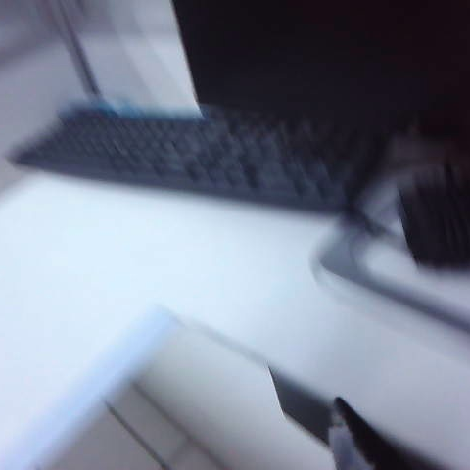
**Question:** With x increasing rightward, is the step dx from the black monitor to the image centre positive?
1) no
2) yes
**Answer:** 1

**Question:** To approach the black monitor from its side facing away from the gripper, should you come in from the right or left, in the camera's view?
1) right
2) left
**Answer:** 1

